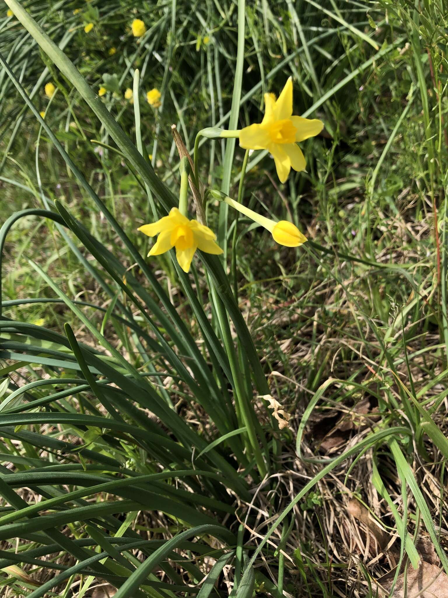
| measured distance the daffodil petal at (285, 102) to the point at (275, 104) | 0.4 centimetres. |
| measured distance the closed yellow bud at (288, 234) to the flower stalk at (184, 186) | 4.3 centimetres. |
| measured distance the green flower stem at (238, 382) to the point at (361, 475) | 10.1 centimetres. |
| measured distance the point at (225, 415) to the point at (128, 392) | 7.1 centimetres. |
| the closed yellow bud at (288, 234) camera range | 21.5 centimetres. |
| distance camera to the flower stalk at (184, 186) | 21.8 centimetres. |
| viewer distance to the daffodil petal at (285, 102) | 21.3 centimetres. |
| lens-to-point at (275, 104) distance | 21.2 centimetres. |
